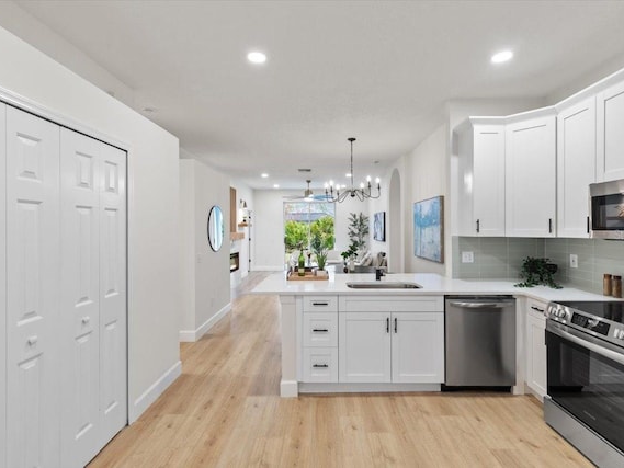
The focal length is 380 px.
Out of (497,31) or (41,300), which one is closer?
(41,300)

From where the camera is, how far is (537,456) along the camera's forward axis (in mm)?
2368

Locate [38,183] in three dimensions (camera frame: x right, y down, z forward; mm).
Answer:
(-1364, -252, 1924)

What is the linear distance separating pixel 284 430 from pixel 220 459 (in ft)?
1.66

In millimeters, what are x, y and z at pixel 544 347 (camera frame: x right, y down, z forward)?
(1786, 875, 2889)

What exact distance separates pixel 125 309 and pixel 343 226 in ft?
33.1

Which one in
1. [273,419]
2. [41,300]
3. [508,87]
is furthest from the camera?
[508,87]

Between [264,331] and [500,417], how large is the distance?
3.22 m

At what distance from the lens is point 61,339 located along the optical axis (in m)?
2.11

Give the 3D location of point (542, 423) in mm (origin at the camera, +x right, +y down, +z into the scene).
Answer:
(1690, 1391, 2760)

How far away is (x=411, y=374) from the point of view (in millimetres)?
3256

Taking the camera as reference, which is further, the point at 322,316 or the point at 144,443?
the point at 322,316

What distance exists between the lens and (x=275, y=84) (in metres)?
3.51

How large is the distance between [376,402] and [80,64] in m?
3.56

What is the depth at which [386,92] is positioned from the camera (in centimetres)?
371

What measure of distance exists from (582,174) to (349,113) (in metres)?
2.41

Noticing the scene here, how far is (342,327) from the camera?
3.26m

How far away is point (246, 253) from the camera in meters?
11.9

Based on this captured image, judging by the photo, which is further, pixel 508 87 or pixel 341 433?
pixel 508 87

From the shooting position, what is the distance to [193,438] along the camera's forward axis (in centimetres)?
262

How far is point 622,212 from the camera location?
2.45 metres

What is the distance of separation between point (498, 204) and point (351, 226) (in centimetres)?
882

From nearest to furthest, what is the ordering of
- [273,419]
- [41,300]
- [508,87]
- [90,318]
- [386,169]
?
[41,300], [90,318], [273,419], [508,87], [386,169]
